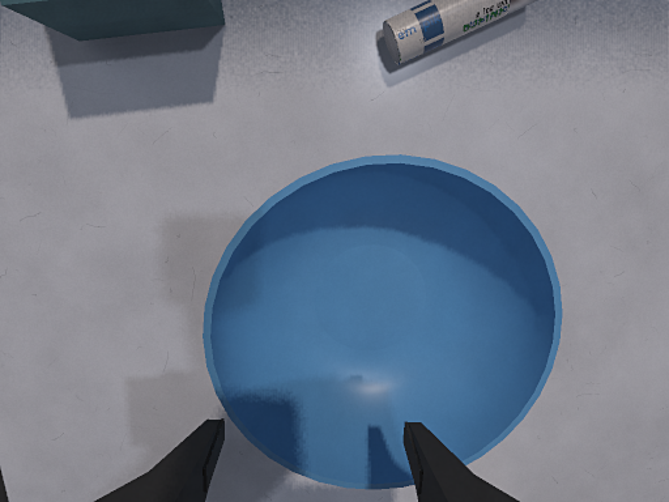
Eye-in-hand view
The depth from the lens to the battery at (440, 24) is 16.8 cm.
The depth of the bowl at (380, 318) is 21.3 cm.
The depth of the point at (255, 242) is 17.3 cm.
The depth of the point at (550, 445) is 24.3 cm.
